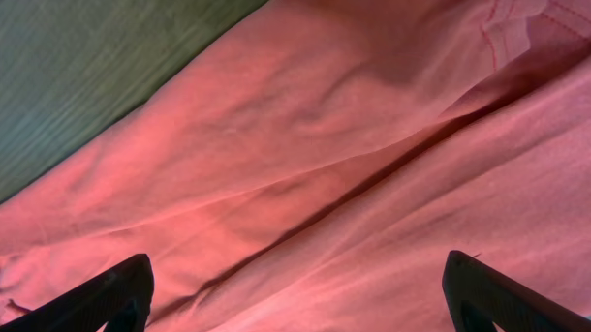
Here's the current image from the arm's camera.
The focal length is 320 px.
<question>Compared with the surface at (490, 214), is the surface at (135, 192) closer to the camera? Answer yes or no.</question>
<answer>no</answer>
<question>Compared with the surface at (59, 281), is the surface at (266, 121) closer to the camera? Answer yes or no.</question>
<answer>yes</answer>
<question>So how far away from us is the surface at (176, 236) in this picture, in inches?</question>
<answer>~9.8 in</answer>
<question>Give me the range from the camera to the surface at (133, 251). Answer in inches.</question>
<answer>~10.4 in</answer>
